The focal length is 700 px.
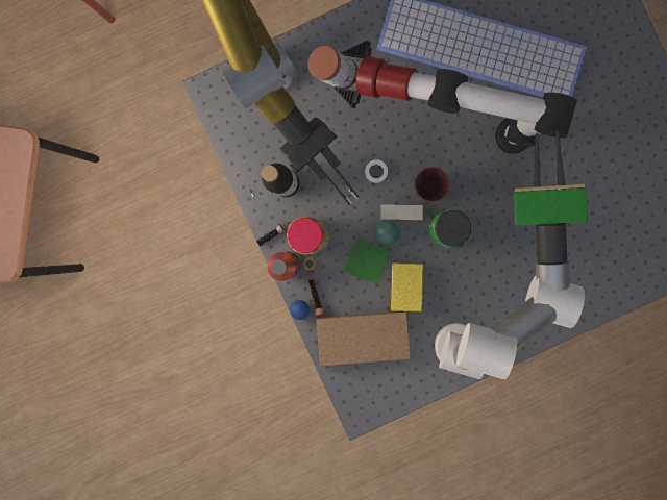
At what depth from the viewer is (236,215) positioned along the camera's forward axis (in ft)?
8.02

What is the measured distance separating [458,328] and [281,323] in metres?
1.05

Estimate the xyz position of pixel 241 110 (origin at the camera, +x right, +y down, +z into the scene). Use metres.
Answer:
(-0.202, -0.305, 1.554)

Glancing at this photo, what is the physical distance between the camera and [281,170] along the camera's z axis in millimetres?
1380

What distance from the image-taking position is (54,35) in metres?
2.48

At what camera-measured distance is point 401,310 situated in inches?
59.13

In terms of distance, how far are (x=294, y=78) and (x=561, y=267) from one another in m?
0.70

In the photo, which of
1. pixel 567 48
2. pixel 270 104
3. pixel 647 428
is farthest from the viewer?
pixel 647 428

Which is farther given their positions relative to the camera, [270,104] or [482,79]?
[482,79]

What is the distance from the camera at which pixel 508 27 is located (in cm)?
149.6

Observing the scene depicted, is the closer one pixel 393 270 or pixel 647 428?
pixel 393 270

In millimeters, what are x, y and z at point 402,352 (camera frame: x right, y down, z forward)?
(148, 220, 1503)

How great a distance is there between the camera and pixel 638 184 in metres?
1.50

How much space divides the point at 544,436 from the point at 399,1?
1573 millimetres

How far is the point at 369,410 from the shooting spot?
1541 mm

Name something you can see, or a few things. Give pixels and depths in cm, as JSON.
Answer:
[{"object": "cup", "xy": [431, 184], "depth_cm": 152.3}, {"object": "ball", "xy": [387, 232], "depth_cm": 147.8}, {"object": "bottle", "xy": [279, 179], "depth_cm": 136.2}, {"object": "jar", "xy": [307, 235], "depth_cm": 140.8}]

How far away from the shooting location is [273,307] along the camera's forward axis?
2438 mm

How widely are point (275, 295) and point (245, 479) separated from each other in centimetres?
64.7
